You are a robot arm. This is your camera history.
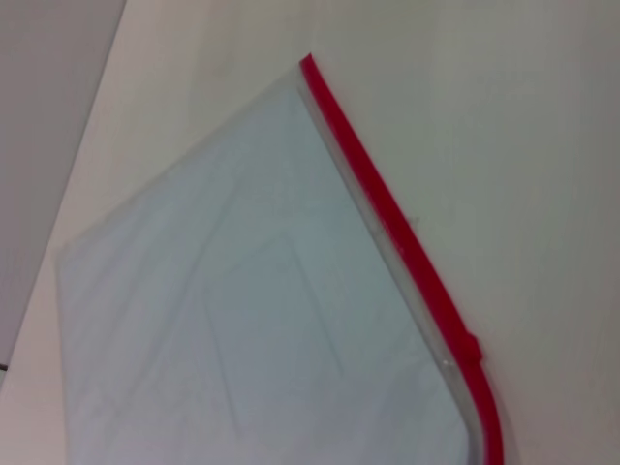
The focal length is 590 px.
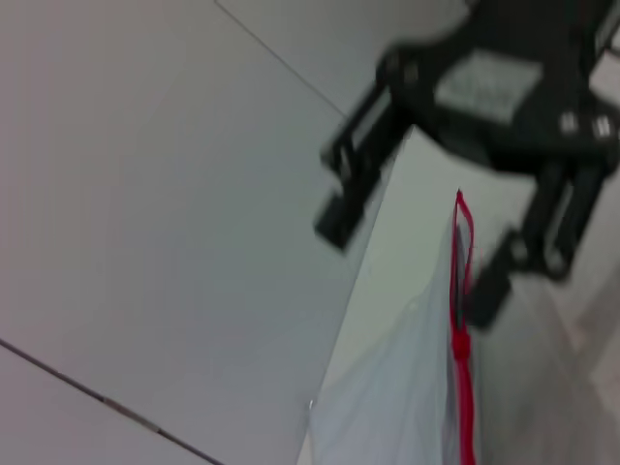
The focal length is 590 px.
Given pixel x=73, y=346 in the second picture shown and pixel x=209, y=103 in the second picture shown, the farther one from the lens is pixel x=209, y=103 in the second picture shown.
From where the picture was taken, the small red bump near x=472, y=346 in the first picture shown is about 247 millimetres away.
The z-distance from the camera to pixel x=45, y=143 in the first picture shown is 506 millimetres.
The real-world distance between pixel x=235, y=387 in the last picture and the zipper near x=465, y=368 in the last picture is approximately 198 millimetres.
